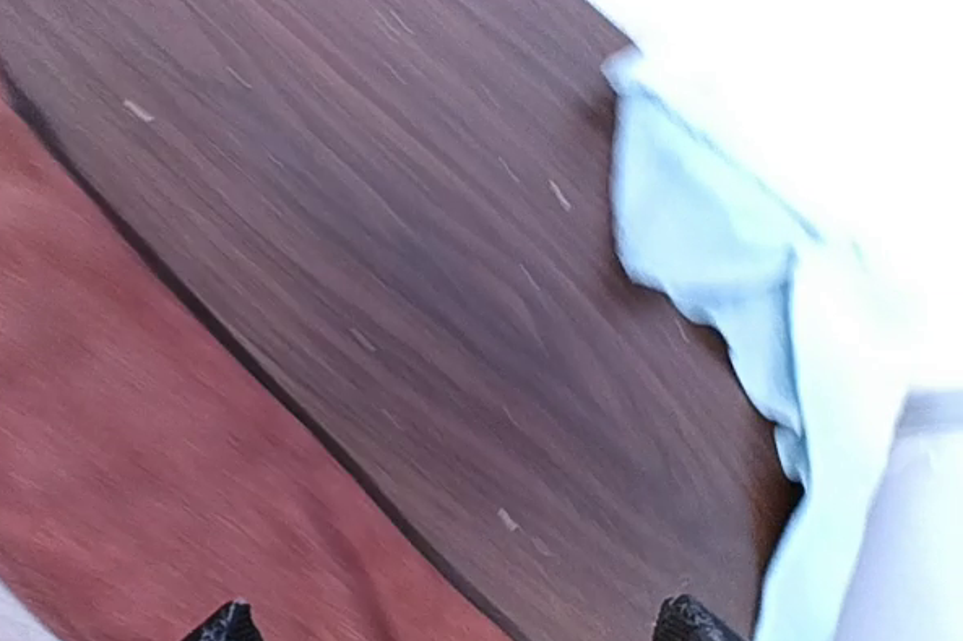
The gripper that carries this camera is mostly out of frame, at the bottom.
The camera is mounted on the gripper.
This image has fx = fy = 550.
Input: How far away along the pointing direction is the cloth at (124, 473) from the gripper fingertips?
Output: Roughly 9cm.
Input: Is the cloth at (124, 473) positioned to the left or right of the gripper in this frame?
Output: Left.
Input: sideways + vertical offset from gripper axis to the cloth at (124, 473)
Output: 14cm left and 4cm down.
